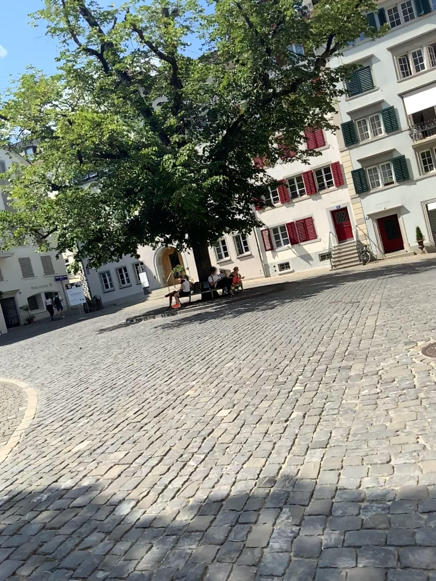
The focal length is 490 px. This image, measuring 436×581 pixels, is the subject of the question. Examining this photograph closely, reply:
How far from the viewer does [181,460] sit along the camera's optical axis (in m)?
3.61

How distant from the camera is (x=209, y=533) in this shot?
102 inches

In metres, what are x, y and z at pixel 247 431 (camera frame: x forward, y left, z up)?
(3.88, -0.23, -1.14)

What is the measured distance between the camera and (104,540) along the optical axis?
2.76 meters

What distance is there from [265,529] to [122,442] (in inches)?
82.5

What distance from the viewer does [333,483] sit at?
9.15ft

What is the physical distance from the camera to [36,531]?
301 cm

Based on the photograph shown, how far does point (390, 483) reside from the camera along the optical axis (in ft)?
8.71

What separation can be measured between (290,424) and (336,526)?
4.76ft

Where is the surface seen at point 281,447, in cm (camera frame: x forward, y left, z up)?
(344, -44, -112)

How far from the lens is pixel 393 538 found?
2.19 m

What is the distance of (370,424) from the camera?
11.4ft

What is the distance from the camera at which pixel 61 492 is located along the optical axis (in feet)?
11.3

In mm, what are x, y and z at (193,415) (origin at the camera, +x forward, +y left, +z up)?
(4609, 245, -1200)
